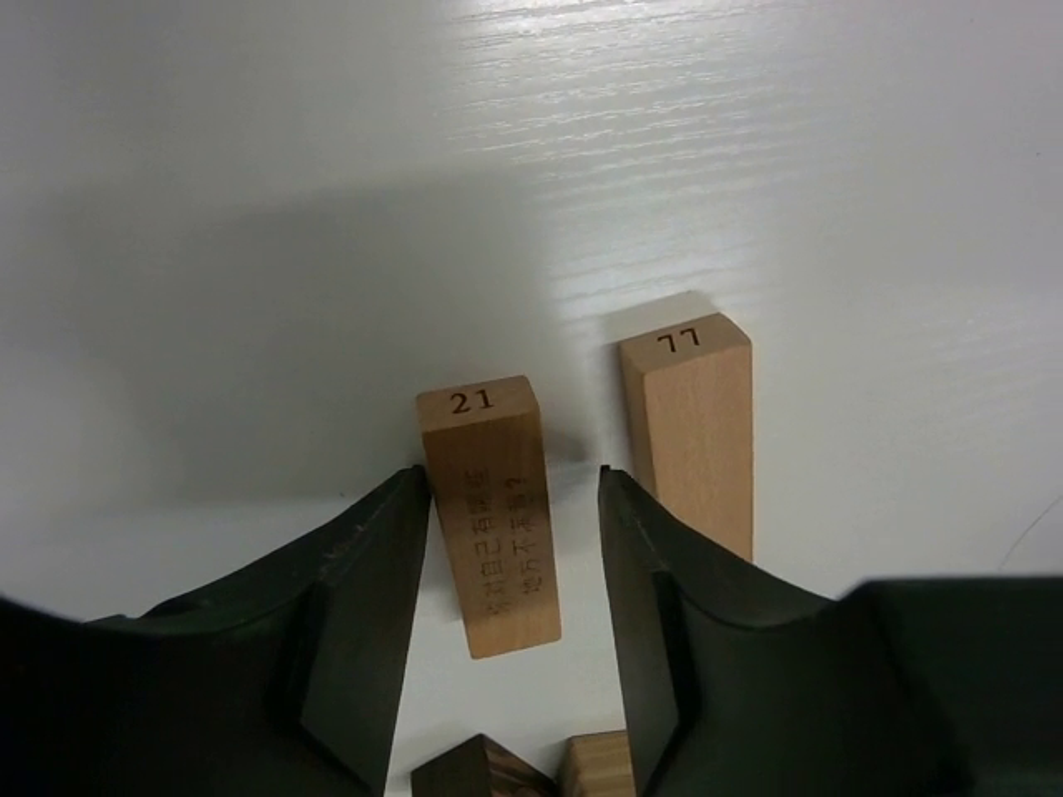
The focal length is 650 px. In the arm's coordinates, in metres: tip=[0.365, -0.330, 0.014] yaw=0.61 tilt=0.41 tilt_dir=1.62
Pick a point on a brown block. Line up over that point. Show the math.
Brown block: pixel (482, 430)
Spot straight below the gripper: (508, 480)
Offset right in the image ~ -0.006 m
Offset up in the image ~ 0.020 m
Image right, in the arm's axes = (cos(yaw), sin(yaw)) = (cos(0.61), sin(0.61)) = (0.820, 0.573)
Image up, in the arm's axes = (-sin(yaw), cos(yaw)) = (-0.573, 0.820)
Move = offset right * image right + offset up * image up = -0.006 * (0.820, 0.573) + 0.020 * (-0.573, 0.820) = (-0.016, 0.013) m
New position = tip + move = (0.365, -0.330) + (-0.016, 0.013) = (0.349, -0.317) m
Distance to move = sqrt((-0.016)**2 + 0.013**2) = 0.021 m
Lined up already (within 0.02 m)? 0.021 >= 0.02, so no
